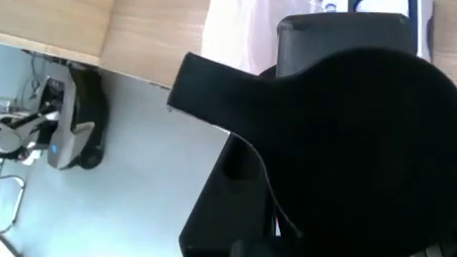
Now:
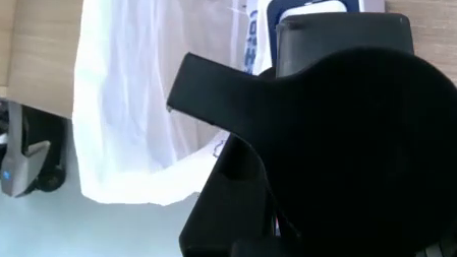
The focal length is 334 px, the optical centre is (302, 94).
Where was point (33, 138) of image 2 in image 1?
[82, 117]
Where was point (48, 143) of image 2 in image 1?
[92, 124]
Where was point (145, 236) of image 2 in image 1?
[171, 218]
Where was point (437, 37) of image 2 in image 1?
out of view
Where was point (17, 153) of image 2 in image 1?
[66, 130]
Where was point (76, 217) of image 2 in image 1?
[108, 196]
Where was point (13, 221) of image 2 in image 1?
[49, 195]
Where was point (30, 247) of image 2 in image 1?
[61, 220]
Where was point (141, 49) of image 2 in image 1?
[241, 25]
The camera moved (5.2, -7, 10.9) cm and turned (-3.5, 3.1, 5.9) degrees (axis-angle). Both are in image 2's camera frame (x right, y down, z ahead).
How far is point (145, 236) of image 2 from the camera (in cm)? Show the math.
In image 1: (171, 218)
Lens distortion: small
Without the rotation = (171, 218) rotated by (3.5, -3.1, -5.9) degrees = (165, 211)
Shift in y = 211 - 236 = -25 px
Pixels from centre = 211 - 94 = 117 px
Depth = (focal length · move down - pixels from centre · move ahead) / shift = (334 · (-7) - 117 · 10.9) / (-25) = (-2338 - 1275.3) / (-25) = -3613.3 / (-25) = 144.5 cm
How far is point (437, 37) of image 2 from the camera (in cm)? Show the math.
In image 1: out of view, so can't triangulate
Depth ≈ 29.1 cm
